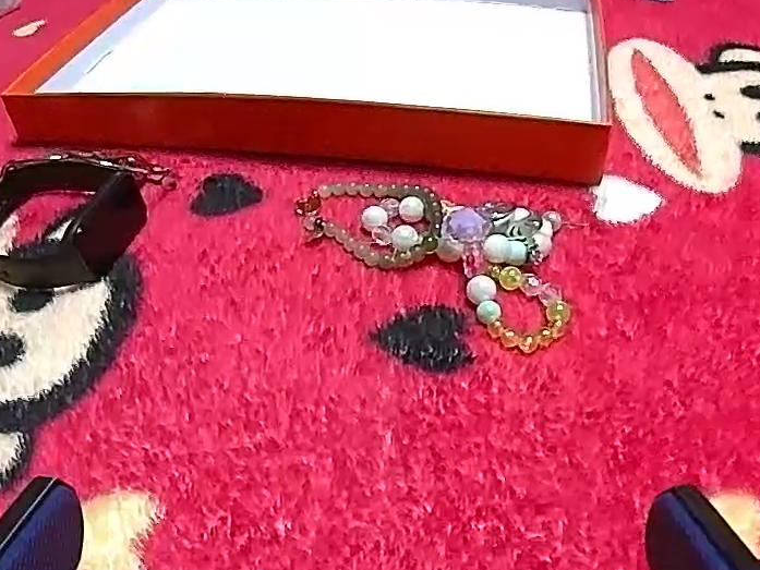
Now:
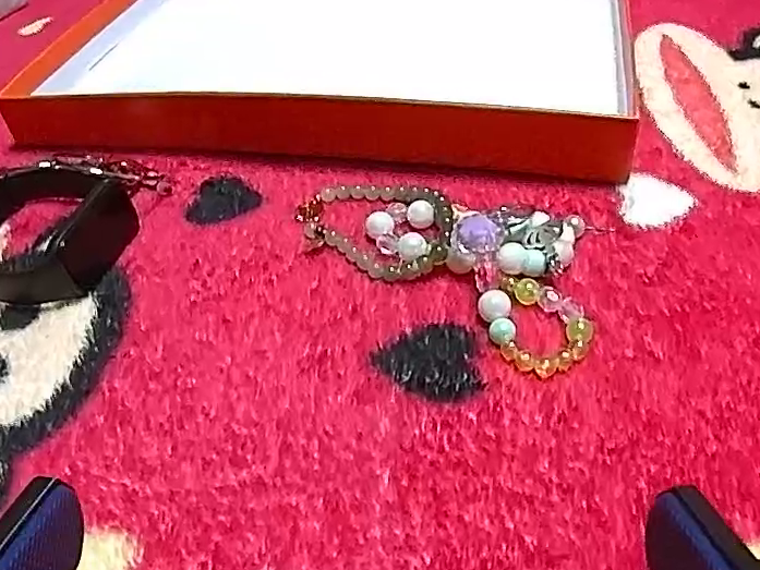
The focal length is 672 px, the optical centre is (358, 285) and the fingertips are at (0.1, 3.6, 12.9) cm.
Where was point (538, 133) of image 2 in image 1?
[518, 137]
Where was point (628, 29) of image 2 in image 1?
[602, 44]
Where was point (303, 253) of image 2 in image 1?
[303, 243]
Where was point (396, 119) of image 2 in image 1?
[387, 122]
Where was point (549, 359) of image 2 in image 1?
[531, 336]
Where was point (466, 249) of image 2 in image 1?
[455, 239]
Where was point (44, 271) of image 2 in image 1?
[56, 258]
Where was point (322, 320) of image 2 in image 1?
[323, 303]
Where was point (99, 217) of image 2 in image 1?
[111, 207]
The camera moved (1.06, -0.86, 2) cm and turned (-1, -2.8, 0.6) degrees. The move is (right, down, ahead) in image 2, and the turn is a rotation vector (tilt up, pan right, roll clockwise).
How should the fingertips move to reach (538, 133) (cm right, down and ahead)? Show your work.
In image 1: (518, 137)
Lens distortion: small
With the camera's turn undone = (518, 137) rotated by (1, 2.8, -0.6) degrees = (552, 121)
Shift in x = 552 - 538 = 14 px
Pixels from centre = 552 - 358 = 194 px
Depth = (focal length × move right - pixels from centre × move ahead) / shift = (672 × 1.06 - 194 × 2) / 14 = (712.32 - 388) / 14 = 324.32 / 14 = 23.2 cm
Right of the camera ≈ 6.5 cm
Down from the camera ≈ -5.4 cm
From the fingertips = (right, down, depth) - fingertips = (6.5, -5.4, 23.2) - (0.1, 3.6, 12.9) = (6.4, -9.0, 10.3) cm
Between the fingers? no
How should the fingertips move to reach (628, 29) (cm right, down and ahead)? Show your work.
In image 1: (602, 44)
Lens distortion: too large to triangulate
Estimated depth ≈ 27.1 cm
Right of the camera ≈ 12.3 cm
Down from the camera ≈ -11.6 cm
From the fingertips = (right, down, depth) - fingertips = (12.3, -11.6, 27.1) - (0.1, 3.6, 12.9) = (12.2, -15.2, 14.2) cm
Between the fingers? no
